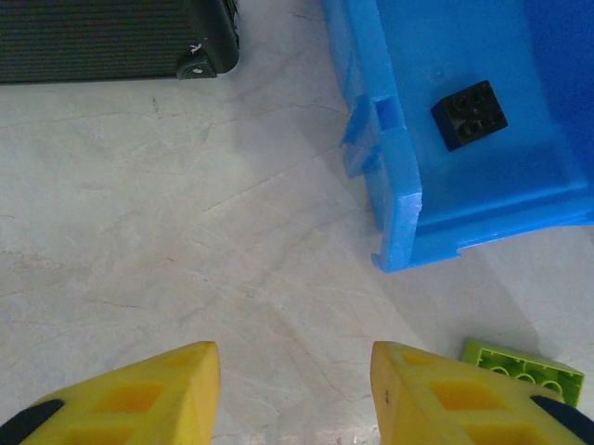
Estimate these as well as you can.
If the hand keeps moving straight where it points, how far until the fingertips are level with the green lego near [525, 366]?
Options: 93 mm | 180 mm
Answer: 93 mm
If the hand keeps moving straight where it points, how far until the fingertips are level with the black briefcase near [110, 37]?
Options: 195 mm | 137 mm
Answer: 137 mm
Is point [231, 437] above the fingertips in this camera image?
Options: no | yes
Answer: no
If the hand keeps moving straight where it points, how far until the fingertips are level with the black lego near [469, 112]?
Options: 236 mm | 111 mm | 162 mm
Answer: 162 mm
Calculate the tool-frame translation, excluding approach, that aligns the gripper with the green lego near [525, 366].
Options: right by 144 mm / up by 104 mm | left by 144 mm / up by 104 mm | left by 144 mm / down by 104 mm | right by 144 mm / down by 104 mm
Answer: right by 144 mm / down by 104 mm
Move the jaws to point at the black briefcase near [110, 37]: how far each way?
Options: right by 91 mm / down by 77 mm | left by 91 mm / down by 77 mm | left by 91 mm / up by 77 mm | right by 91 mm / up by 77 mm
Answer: left by 91 mm / up by 77 mm
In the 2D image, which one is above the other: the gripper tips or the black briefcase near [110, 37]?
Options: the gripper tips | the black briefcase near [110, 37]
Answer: the black briefcase near [110, 37]
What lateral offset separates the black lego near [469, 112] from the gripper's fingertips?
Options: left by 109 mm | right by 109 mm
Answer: right by 109 mm
